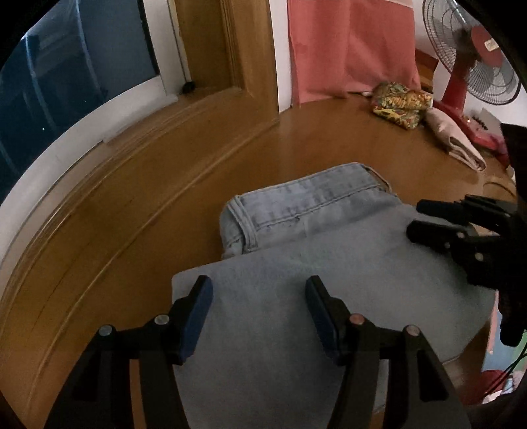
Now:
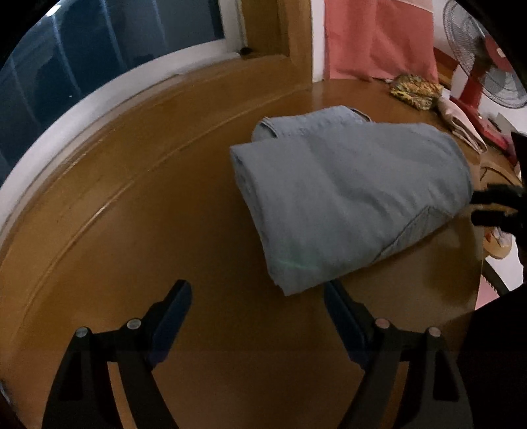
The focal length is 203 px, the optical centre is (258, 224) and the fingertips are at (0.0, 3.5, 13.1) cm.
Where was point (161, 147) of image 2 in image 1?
[97, 259]
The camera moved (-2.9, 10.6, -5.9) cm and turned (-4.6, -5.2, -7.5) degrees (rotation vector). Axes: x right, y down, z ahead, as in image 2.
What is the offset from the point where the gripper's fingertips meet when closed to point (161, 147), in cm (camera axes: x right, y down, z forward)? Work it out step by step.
In image 1: (97, 259)
Lens distortion: too large to triangulate
Depth ≈ 24.1 cm
Right of the camera ≈ -13.3 cm
Down from the camera ≈ -10.5 cm
Offset = (right, down, depth) - fingertips = (-13.3, -10.5, 24.1) - (0.0, 3.5, 13.1) = (-13.3, -14.0, 11.0) cm
Between the fingers? no
